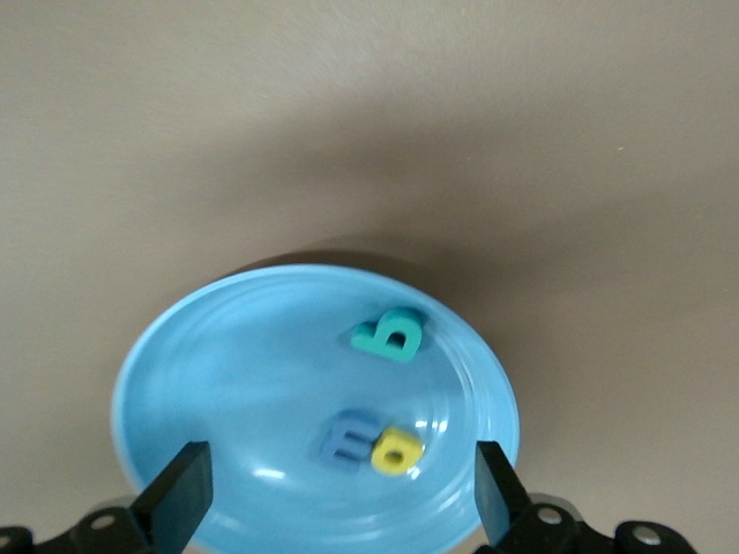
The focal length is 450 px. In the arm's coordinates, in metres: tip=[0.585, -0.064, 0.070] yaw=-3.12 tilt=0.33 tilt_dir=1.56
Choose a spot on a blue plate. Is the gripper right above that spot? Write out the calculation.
Blue plate: at (219, 382)
Spot straight below the gripper: (353, 354)
Offset right in the picture: about -0.069 m
Offset up in the picture: about -0.016 m
Picture right, in the arm's axes = (cos(yaw), sin(yaw)) = (cos(-3.12), sin(-3.12)) = (-1.000, -0.022)
Picture up, in the arm's axes = (-sin(yaw), cos(yaw)) = (0.022, -1.000)
Move = offset right * picture right + offset up * picture up = -0.069 * (-1.000, -0.022) + (-0.016) * (0.022, -1.000) = (0.069, 0.018) m
New position = tip + move = (0.585, -0.064) + (0.069, 0.018) = (0.654, -0.046) m
Distance to move = sqrt(0.069^2 + 0.018^2) = 0.071 m
Lined up (within 0.02 m)? 0.071 >= 0.02, so no
